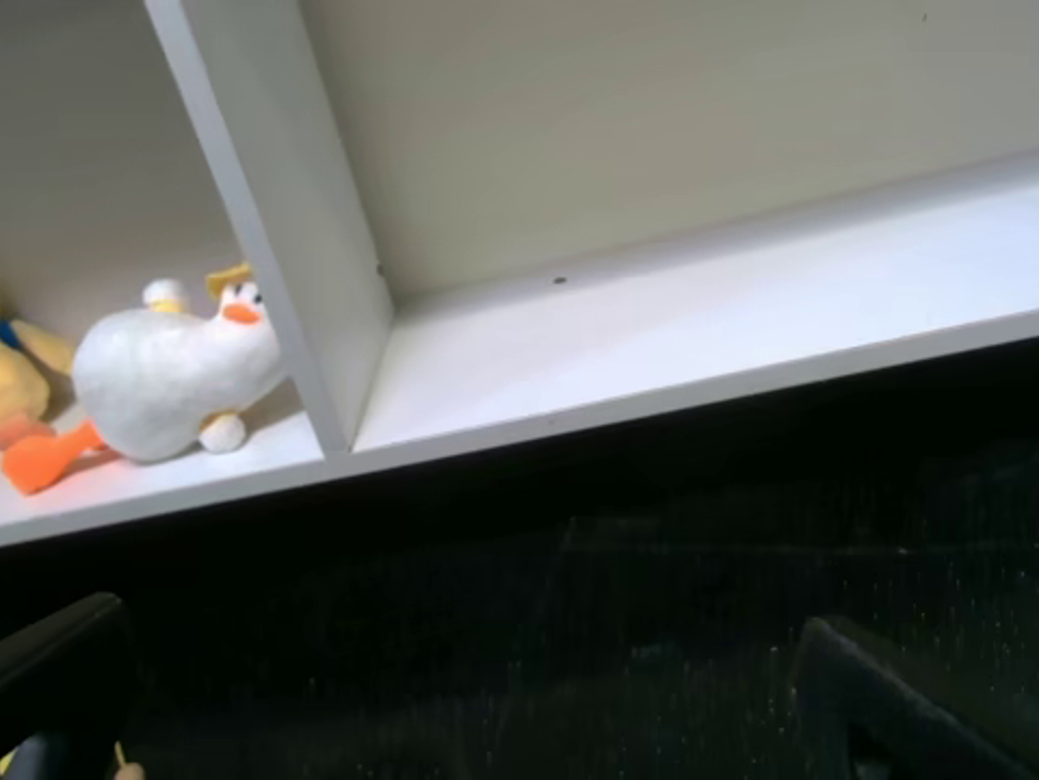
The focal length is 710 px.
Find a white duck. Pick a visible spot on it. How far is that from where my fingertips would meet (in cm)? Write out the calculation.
Where the fingertips would meet: pixel (474, 614), depth ≈ 9.9 cm
White duck: pixel (176, 369), depth ≈ 33.5 cm
Forward = object depth − fingertip depth = 33.5 − 9.9 = 23.6 cm
Right of the fingertips ≈ -14.1 cm
Down from the fingertips ≈ -4.4 cm
Distance = √(forward² + right² + down²) = √(23.6² + (-14.1)² + (-4.4)²) = 27.8 cm
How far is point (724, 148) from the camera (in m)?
0.443
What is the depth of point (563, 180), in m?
0.449
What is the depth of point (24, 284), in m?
0.439
